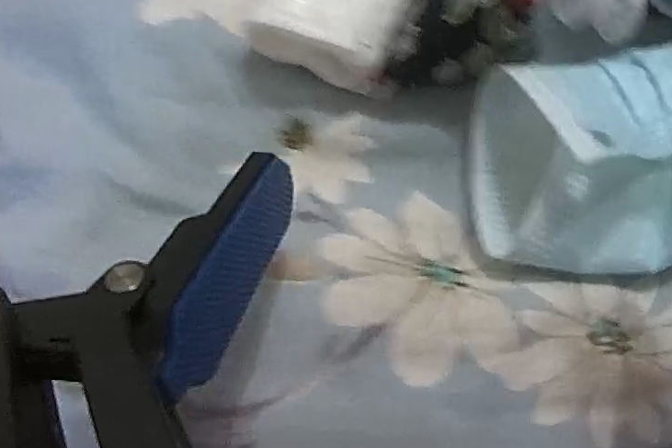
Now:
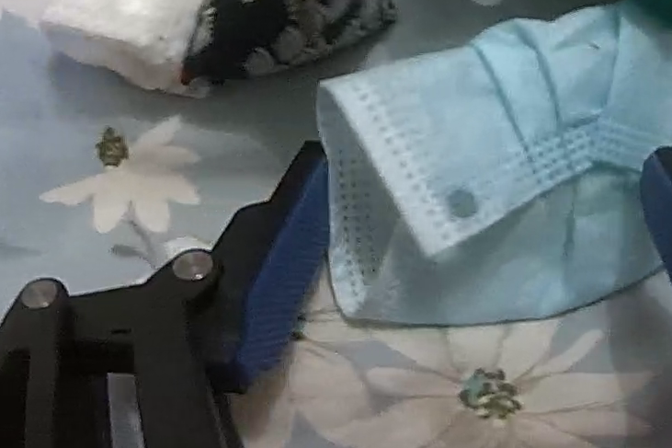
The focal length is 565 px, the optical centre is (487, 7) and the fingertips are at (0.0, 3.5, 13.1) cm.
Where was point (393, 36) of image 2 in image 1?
[541, 56]
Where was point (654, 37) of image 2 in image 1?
out of view
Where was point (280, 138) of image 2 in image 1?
[454, 132]
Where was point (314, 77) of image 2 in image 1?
[478, 88]
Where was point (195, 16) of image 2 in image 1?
[390, 31]
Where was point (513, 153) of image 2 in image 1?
[637, 137]
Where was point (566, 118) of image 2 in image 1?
out of view
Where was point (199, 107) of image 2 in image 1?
[381, 105]
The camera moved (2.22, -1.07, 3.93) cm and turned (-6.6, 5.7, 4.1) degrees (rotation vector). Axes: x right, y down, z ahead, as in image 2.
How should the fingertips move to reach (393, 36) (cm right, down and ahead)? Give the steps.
In image 1: (541, 56)
Lens distortion: small
With the camera's turn undone = (541, 56) rotated by (6.6, -5.7, -4.1) degrees = (486, -11)
Disparity in x = 486 − 393 = 93 px
Pixels from centre = 486 − 487 = -1 px
Depth = (focal length × move right − pixels from centre × move ahead) ÷ disparity = (565 × 2.22 − (-1) × 3.93) ÷ 93 = (1254.3 − (-3.93)) ÷ 93 = 1258.23 ÷ 93 = 13.5 cm
Right of the camera = (x − centre x) × depth ÷ focal length = (393 − 487) × 13.5 ÷ 565 = -2.2 cm
Down from the camera = (y − centre y) × depth ÷ focal length = (36 − 7) × 13.5 ÷ 565 = 0.7 cm
Offset = (right, down, depth) − fingertips = (-2.2, 0.7, 13.5) − (0.0, 3.5, 13.1) = (-2.2, -2.8, 0.4) cm
Between the fingers? no
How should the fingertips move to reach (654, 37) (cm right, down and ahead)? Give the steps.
In image 1: out of view, so can't triangulate
Estimated depth ≈ 12.8 cm
Right of the camera = (x − centre x) × depth ÷ focal length = (654 − 487) × 12.8 ÷ 565 = 3.8 cm
Down from the camera = (y − centre y) × depth ÷ focal length = (37 − 7) × 12.8 ÷ 565 = 0.7 cm
Offset = (right, down, depth) − fingertips = (3.8, 0.7, 12.8) − (0.0, 3.5, 13.1) = (3.8, -2.8, -0.3) cm
Between the fingers? no
